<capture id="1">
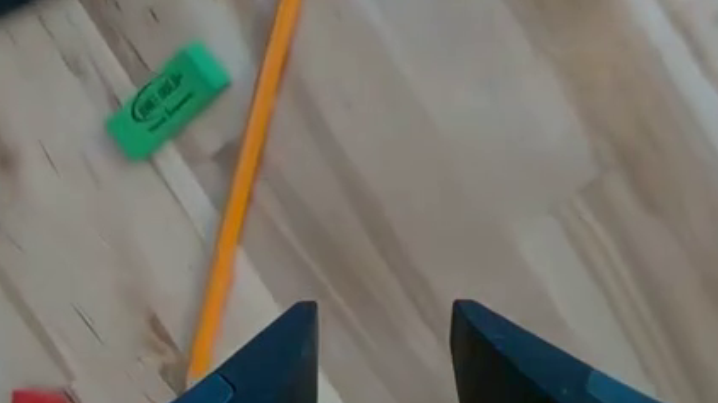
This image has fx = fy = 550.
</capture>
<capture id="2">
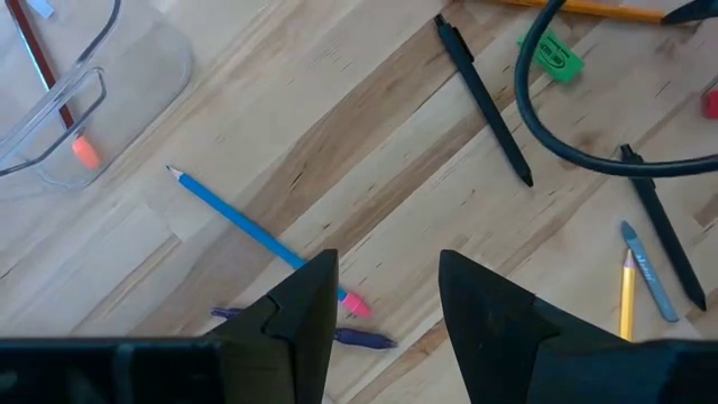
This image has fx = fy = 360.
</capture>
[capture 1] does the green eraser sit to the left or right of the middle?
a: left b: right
a
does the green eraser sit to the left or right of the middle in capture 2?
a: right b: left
a
